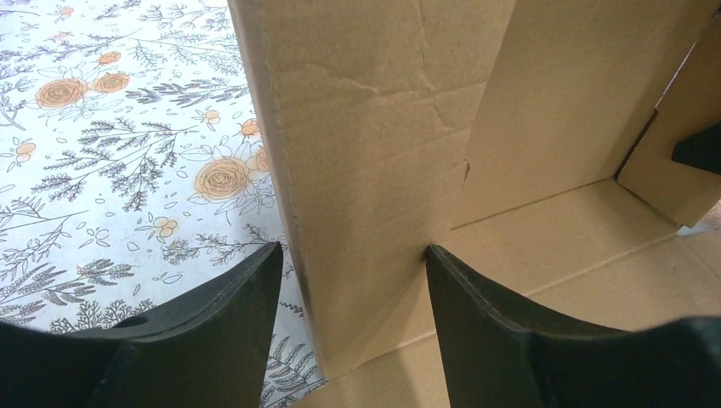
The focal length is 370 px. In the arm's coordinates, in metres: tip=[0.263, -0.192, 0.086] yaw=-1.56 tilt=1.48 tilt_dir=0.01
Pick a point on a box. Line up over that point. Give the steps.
Box: at (417, 163)
Where the gripper would land: (356, 253)
Offset right in the image ~ 0.016 m
Offset up in the image ~ 0.006 m
Image right, in the arm's axes = (cos(yaw), sin(yaw)) = (cos(-1.56), sin(-1.56)) = (0.011, -1.000)
Image up, in the arm's axes = (-sin(yaw), cos(yaw)) = (1.000, 0.011)
Move = offset right * image right + offset up * image up = 0.016 * (0.011, -1.000) + 0.006 * (1.000, 0.011) = (0.006, -0.016) m
Target = tip + move = (0.263, -0.192) + (0.006, -0.016) = (0.269, -0.208) m
Length of the move = sqrt(0.006**2 + (-0.016)**2) = 0.017 m
Lined up before the move (within 0.02 m)? 0.017 < 0.02, so yes
